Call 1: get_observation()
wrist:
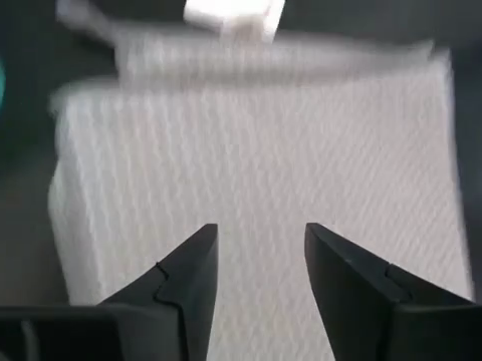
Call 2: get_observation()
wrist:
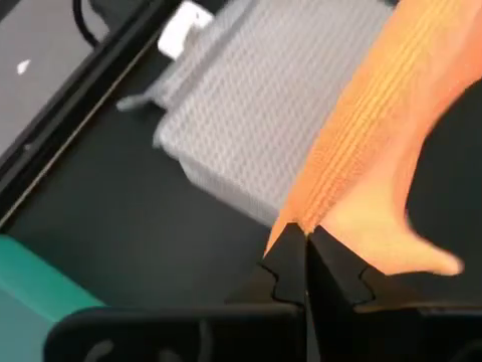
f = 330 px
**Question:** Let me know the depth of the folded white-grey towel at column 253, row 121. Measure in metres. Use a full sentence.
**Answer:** The range from the camera to the folded white-grey towel at column 253, row 121 is 0.257 m.

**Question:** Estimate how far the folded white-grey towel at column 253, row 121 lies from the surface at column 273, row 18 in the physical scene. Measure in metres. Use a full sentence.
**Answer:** The distance of the surface at column 273, row 18 from the folded white-grey towel at column 253, row 121 is about 0.093 m.

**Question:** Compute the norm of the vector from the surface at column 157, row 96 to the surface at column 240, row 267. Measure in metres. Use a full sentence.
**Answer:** The real-world distance between the surface at column 157, row 96 and the surface at column 240, row 267 is approximately 0.150 m.

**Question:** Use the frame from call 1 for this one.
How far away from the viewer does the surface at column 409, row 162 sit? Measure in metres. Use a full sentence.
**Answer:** The z-distance from the camera to the surface at column 409, row 162 is 0.202 m.

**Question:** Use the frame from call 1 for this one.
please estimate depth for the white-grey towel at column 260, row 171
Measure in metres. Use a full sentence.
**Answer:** The depth at the white-grey towel at column 260, row 171 is 0.174 m.

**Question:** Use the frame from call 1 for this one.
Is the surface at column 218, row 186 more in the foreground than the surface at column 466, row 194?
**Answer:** Yep

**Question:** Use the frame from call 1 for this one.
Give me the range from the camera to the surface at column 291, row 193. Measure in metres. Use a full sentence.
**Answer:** The camera's distance to the surface at column 291, row 193 comes out to 0.178 m.

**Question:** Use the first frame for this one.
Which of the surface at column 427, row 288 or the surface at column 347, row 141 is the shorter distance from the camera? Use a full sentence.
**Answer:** Looking at the surface at column 427, row 288 and the surface at column 347, row 141, the camera sits closer to the surface at column 427, row 288.

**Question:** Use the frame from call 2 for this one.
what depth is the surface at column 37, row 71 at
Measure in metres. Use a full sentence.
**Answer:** The surface at column 37, row 71 is at a depth of 1.284 m.

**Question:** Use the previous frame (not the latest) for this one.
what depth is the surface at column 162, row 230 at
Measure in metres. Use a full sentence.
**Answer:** The surface at column 162, row 230 sits 0.158 m from the camera.

